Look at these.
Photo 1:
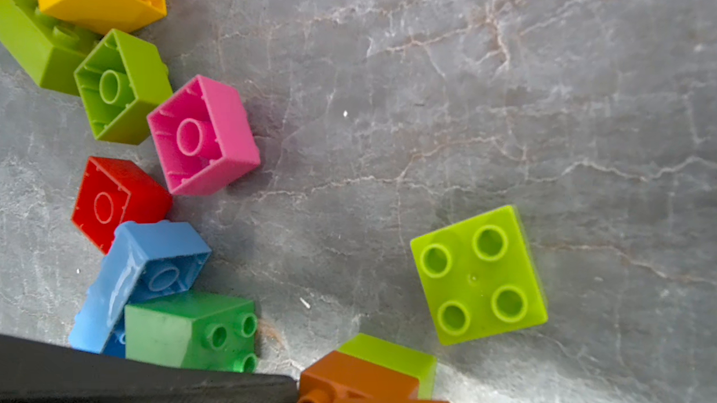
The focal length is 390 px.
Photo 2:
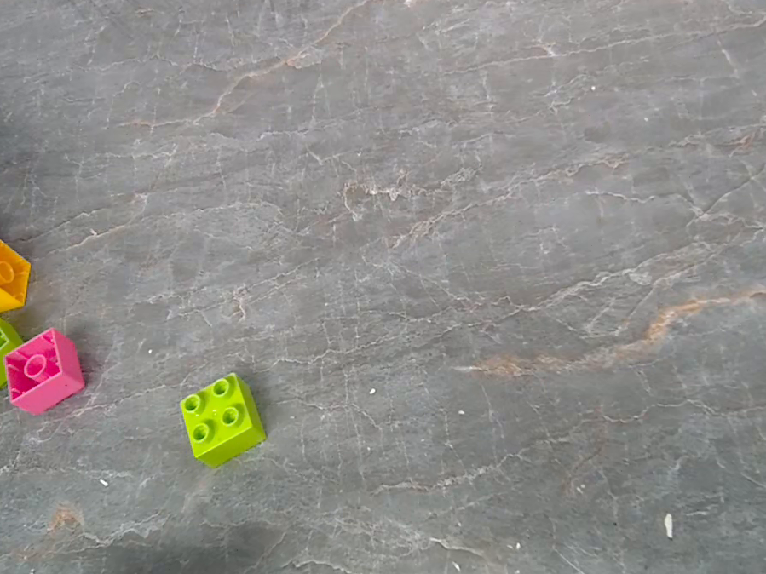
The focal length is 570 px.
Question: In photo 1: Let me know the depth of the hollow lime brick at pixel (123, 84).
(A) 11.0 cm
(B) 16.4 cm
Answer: B

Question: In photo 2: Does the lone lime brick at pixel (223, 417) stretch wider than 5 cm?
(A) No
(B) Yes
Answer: A

